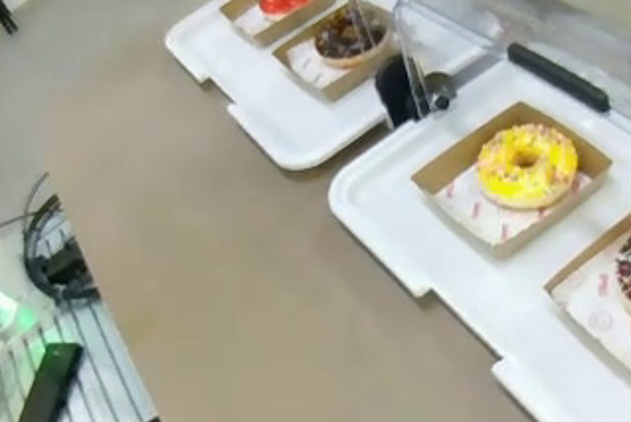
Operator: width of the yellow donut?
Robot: 3.6 inches
